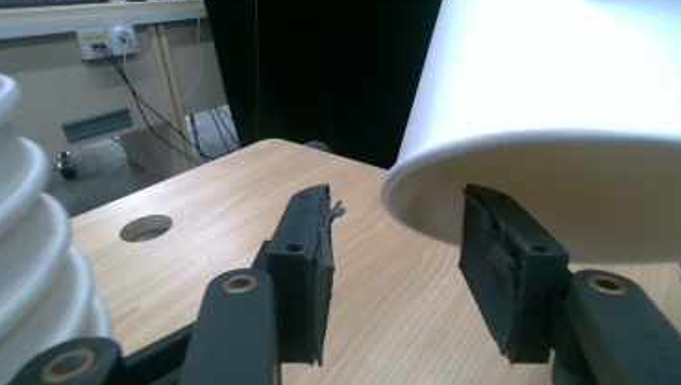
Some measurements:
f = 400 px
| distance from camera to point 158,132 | 160 centimetres |
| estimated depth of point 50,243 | 8 centimetres |
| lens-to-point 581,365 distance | 6 centimetres |
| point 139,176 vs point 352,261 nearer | point 352,261 |
